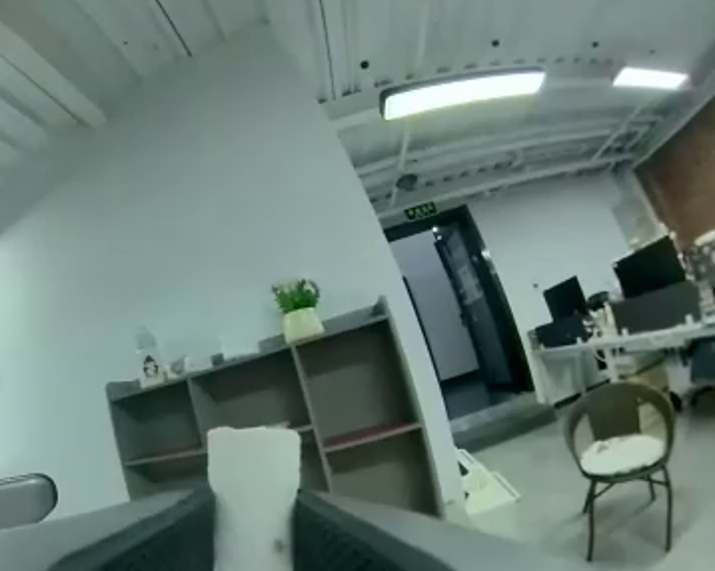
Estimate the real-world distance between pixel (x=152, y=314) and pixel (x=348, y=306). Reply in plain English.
My estimate is 65.8 cm.

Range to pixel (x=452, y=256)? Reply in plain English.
About 427.3 cm.

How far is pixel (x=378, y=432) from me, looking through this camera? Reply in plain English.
70.6 cm.

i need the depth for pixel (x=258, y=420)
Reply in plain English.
78.2 cm, roughly.

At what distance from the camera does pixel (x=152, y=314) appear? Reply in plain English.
The camera is 86.0 cm from pixel (x=152, y=314).

